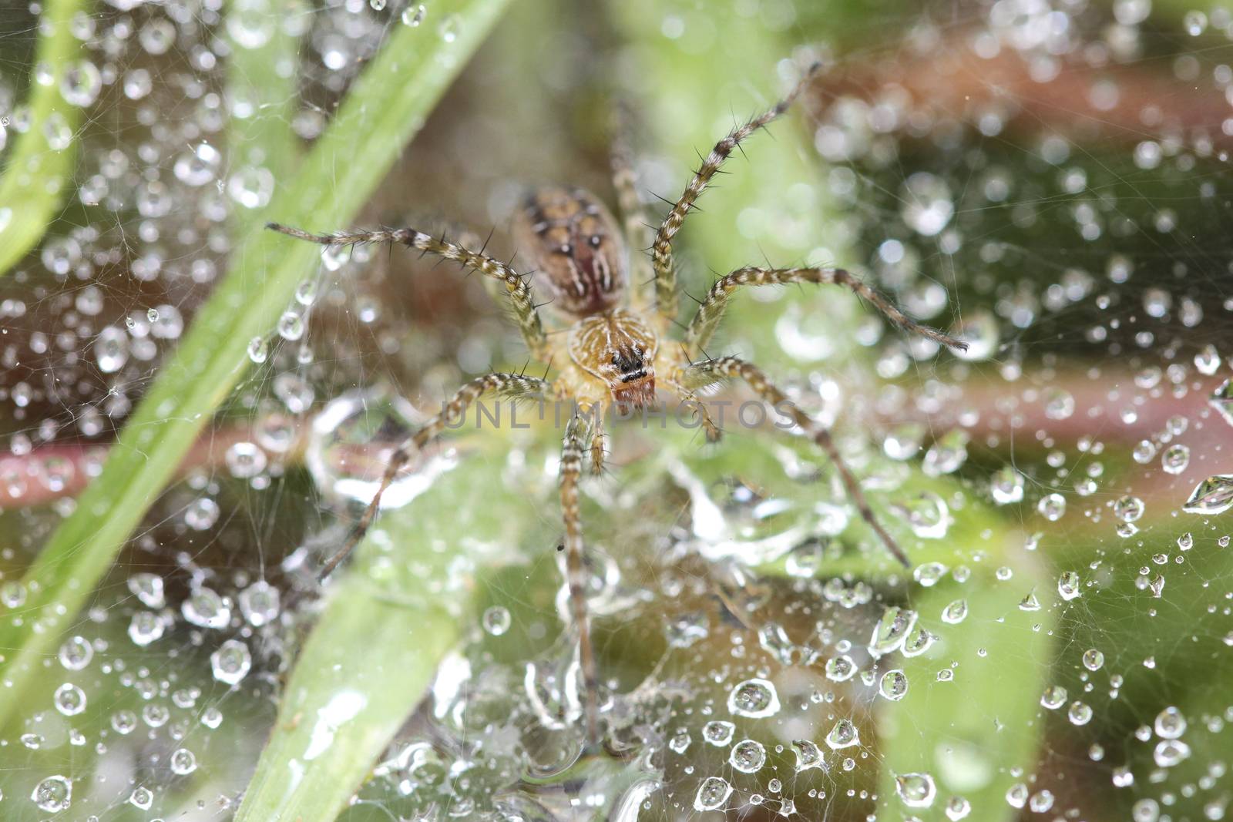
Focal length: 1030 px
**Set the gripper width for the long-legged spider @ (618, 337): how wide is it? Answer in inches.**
approximately 0.8 in

